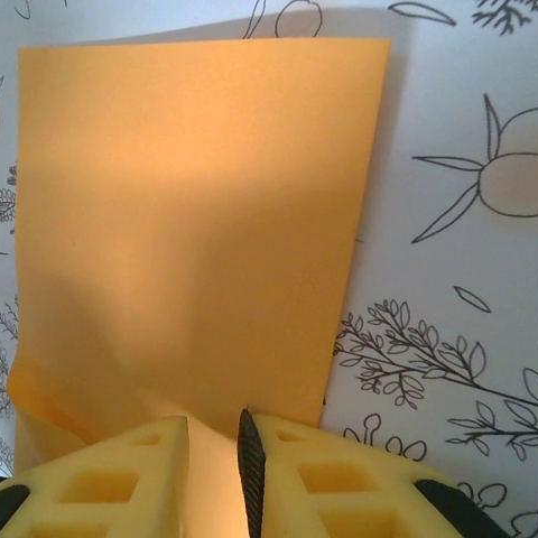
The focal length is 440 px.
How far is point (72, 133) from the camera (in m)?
0.107
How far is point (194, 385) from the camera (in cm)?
9.9
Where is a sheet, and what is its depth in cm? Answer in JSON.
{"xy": [189, 203], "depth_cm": 9.1}
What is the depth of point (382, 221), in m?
0.072
